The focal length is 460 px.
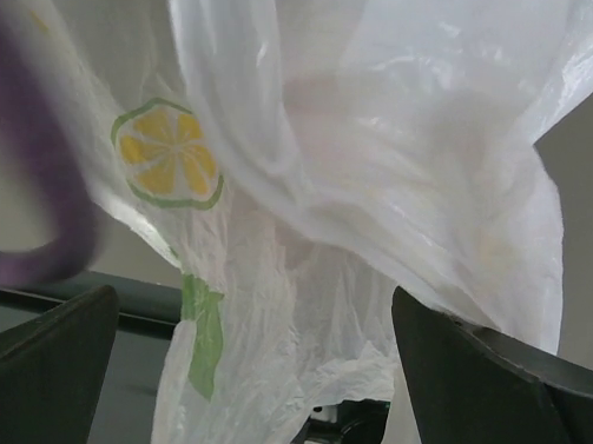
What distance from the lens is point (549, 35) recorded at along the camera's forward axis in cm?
20.1

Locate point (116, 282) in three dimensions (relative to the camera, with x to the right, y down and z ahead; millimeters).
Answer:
(-123, 41, 307)

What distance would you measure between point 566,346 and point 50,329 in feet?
1.079

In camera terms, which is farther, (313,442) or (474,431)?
(313,442)

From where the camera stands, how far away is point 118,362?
32.0cm

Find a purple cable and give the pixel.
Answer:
[18,157]

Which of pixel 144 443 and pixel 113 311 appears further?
pixel 144 443

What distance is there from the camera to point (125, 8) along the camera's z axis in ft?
0.787

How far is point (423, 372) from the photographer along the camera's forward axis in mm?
124

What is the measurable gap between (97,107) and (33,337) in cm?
18.8

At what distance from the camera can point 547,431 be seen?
73 millimetres

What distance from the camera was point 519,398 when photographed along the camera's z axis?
0.080 m

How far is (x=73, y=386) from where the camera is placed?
0.359 feet

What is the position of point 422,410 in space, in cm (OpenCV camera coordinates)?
(3.4, 5.1, 12.5)

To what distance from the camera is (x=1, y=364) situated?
79 mm

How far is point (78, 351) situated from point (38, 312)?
23.1 cm

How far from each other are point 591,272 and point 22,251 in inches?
14.53

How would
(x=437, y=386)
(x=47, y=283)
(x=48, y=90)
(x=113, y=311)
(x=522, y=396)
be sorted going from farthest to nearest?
1. (x=47, y=283)
2. (x=48, y=90)
3. (x=113, y=311)
4. (x=437, y=386)
5. (x=522, y=396)
